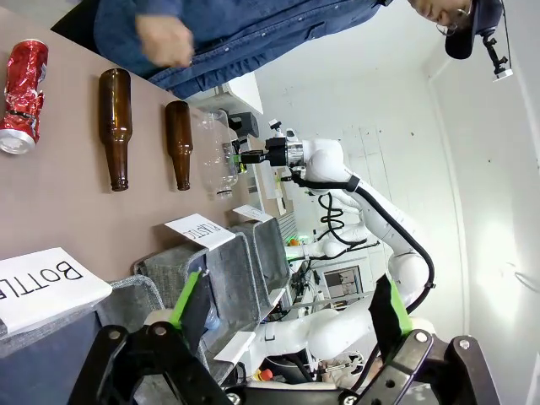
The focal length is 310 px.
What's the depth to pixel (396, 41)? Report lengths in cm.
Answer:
259.4 centimetres
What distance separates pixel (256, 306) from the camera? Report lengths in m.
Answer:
0.686 metres
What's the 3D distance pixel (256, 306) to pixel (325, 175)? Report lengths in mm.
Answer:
402 millimetres
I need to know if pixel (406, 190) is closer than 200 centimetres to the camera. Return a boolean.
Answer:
false
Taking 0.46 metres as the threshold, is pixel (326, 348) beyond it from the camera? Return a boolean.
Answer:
true
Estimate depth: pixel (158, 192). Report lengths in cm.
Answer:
55.6 centimetres
